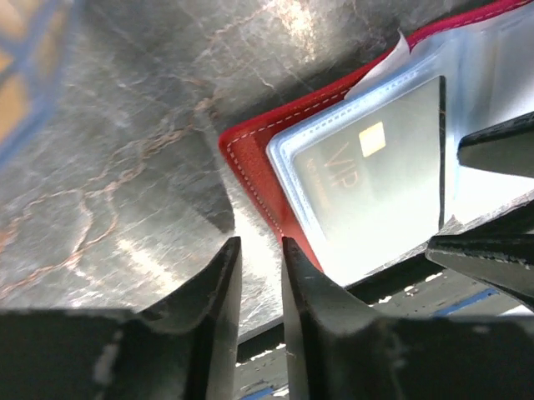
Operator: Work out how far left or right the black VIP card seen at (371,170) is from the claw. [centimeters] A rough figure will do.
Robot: Right by 4 centimeters
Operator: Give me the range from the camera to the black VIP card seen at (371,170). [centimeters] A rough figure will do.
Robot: 14 centimeters
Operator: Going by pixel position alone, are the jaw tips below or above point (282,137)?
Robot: Below
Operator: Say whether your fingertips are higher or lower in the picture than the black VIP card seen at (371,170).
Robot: Lower
